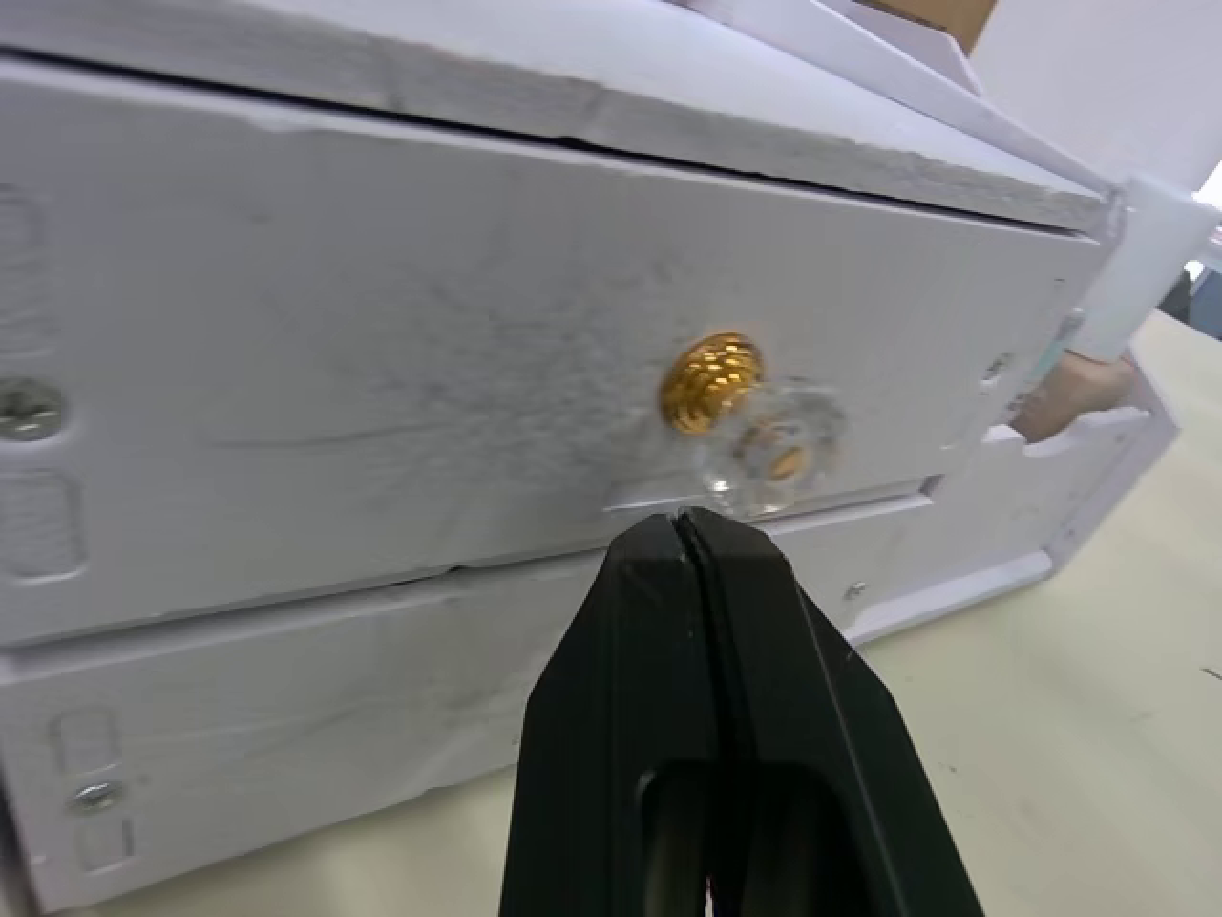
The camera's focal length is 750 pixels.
Q: How broad is the small gold knob?
A: 0.6 inches
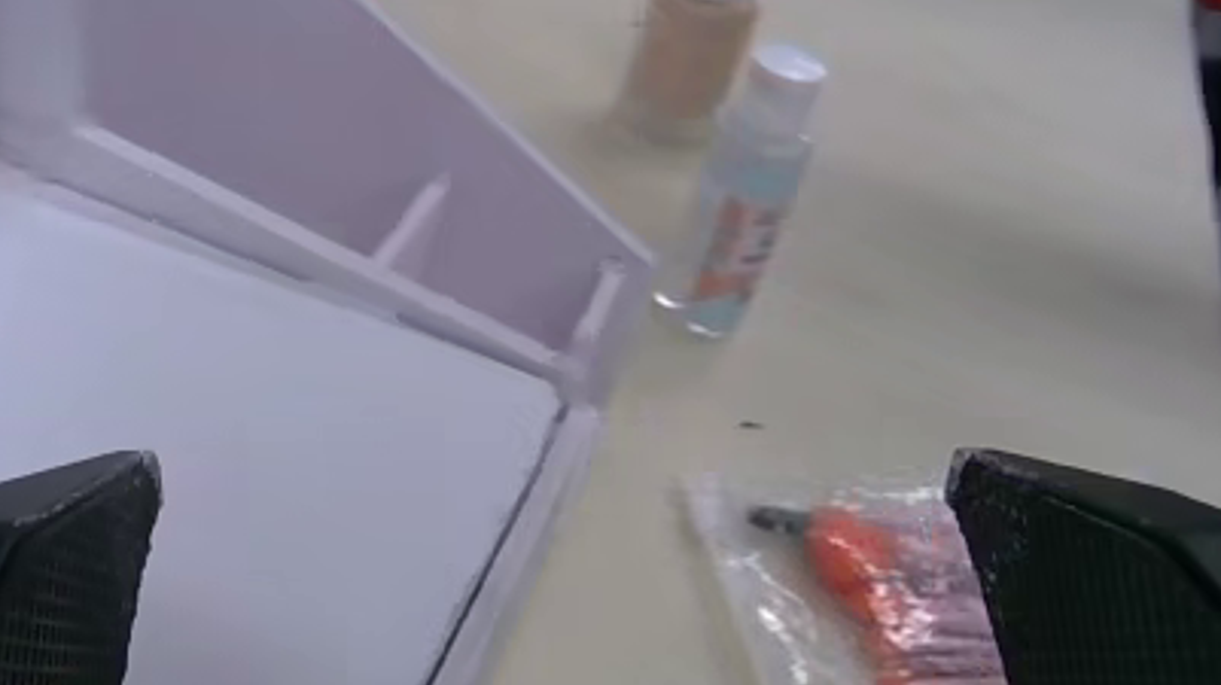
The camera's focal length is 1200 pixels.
Q: How broad is the white-capped bottle at pixel (759, 153)?
A: 1.1 inches
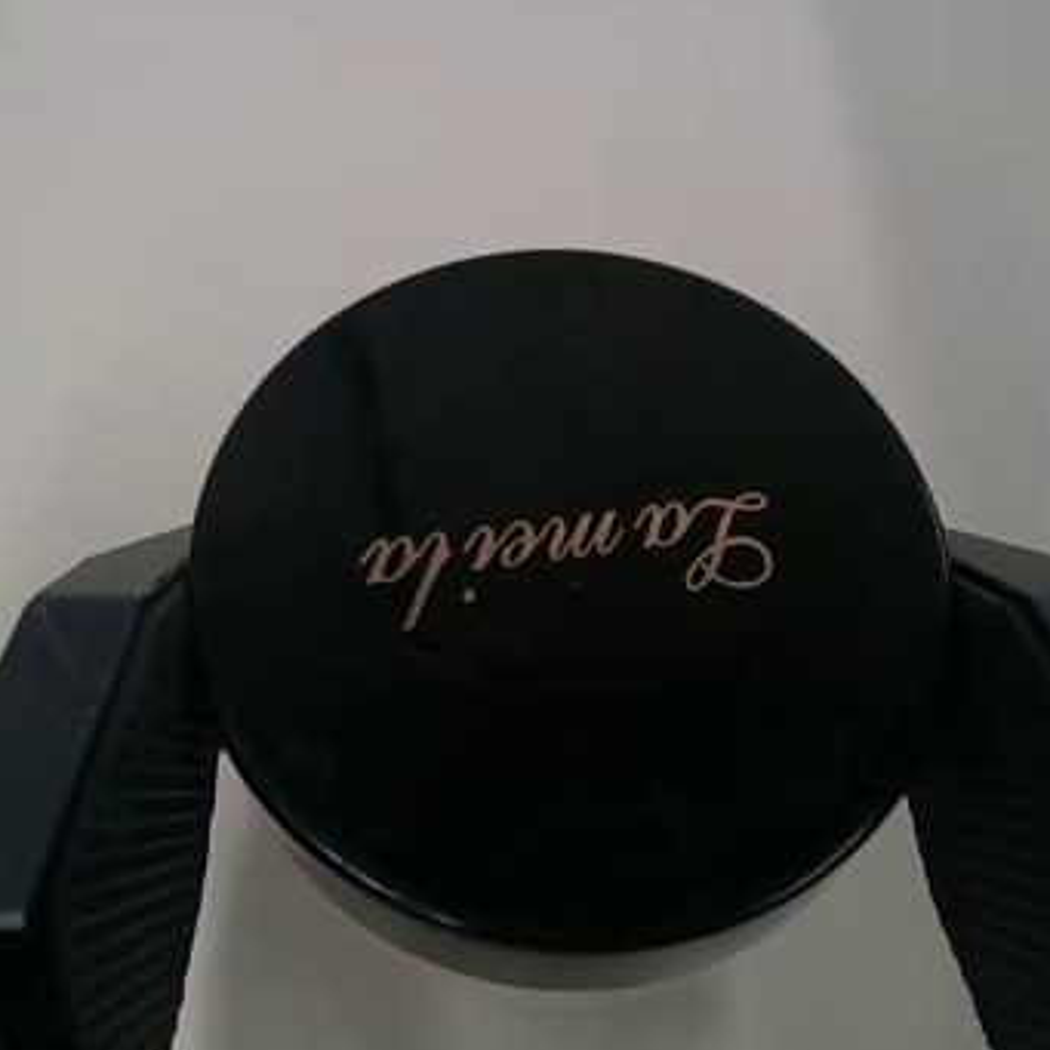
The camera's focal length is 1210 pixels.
Q: How broad is the black-lidded compact at pixel (568, 571)?
A: 1.9 inches
